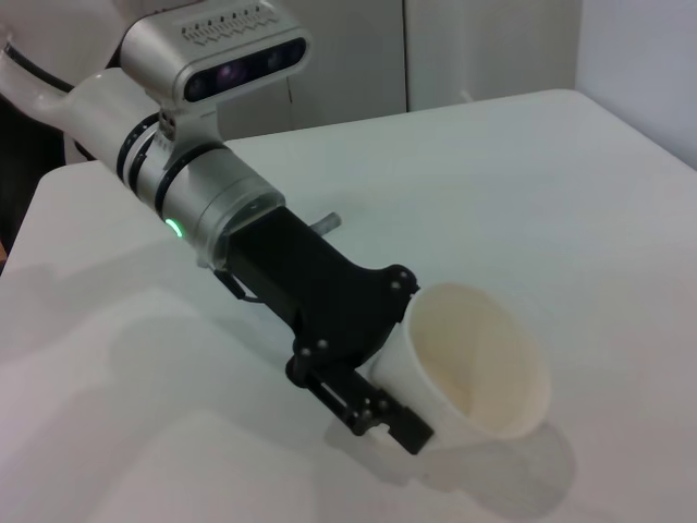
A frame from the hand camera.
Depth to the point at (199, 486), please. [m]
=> 0.363 m, roughly.
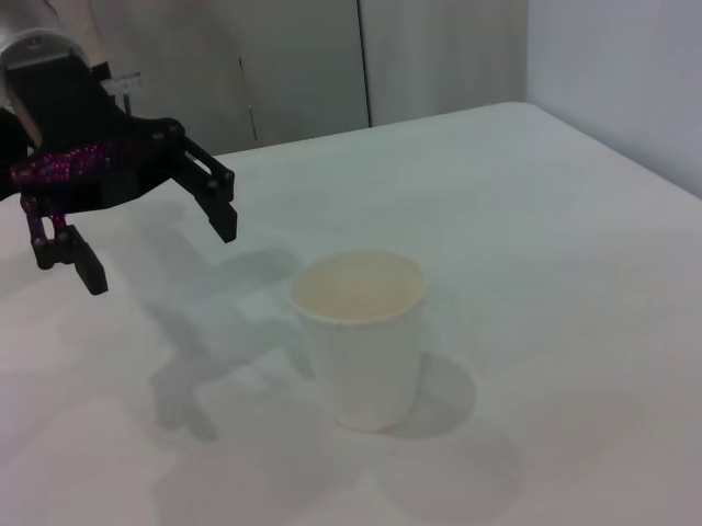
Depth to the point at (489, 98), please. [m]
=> 0.977 m, roughly.
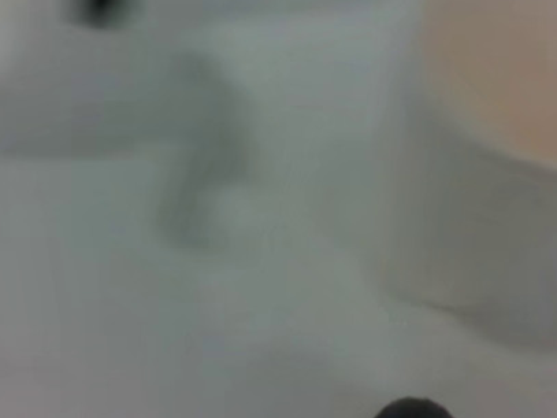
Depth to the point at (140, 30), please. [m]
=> 0.298 m, roughly.
